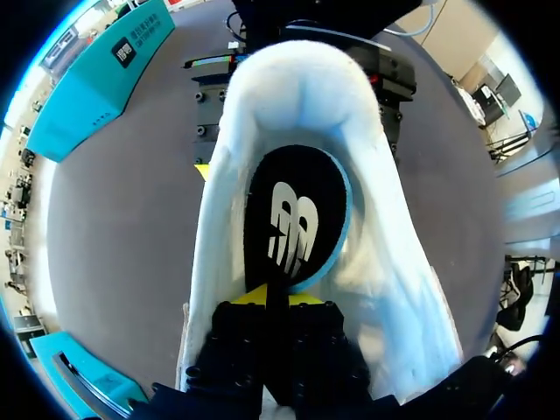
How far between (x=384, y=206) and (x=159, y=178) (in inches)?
7.47

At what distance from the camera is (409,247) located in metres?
0.061

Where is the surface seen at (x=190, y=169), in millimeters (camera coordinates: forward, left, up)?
(157, 83, 42)

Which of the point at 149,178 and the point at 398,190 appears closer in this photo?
the point at 398,190

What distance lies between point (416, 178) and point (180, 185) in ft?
0.770

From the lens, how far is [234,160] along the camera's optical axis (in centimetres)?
6.4

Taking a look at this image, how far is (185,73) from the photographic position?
0.599 feet

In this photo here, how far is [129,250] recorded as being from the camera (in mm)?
147

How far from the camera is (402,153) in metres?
0.155

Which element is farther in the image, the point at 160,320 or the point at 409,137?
the point at 409,137

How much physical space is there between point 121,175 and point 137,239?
3.44 inches

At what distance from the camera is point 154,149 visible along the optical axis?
0.163 metres

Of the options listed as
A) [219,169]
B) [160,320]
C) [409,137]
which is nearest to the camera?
[219,169]

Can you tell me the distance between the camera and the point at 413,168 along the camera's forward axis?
152mm

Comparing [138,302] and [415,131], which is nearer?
[138,302]

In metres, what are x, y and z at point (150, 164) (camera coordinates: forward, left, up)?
(0.160, 0.137, 0.053)

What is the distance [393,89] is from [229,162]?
0.300 ft

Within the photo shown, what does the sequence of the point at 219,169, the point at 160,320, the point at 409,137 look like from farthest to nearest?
the point at 409,137 → the point at 160,320 → the point at 219,169

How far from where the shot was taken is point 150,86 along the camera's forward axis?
184 millimetres

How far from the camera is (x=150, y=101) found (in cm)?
17.7

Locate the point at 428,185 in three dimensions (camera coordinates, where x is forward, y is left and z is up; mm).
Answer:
(149, -161, 31)

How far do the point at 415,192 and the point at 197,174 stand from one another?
21.3 centimetres

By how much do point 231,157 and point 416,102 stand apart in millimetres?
269
